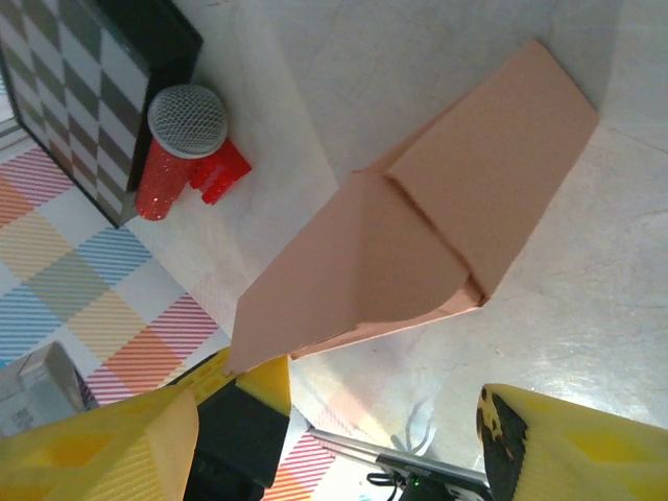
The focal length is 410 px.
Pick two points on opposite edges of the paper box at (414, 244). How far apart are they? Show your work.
Actual size ~ 4.5 cm
Edges: (360, 171), (464, 311)
Size in pixels = sqrt((464 - 360)**2 + (311 - 171)**2) = 174 px
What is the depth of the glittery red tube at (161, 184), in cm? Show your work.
Actual size ~ 3.4 cm
Edges: (143, 175), (179, 193)
Size in pixels = sqrt((179 - 143)**2 + (193 - 175)**2) = 40 px
Depth = focal length * actual size / size in pixels = 410 * 3.4 / 40 = 34.9 cm
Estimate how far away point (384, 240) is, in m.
0.093
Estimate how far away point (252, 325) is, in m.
0.175
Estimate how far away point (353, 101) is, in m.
0.220
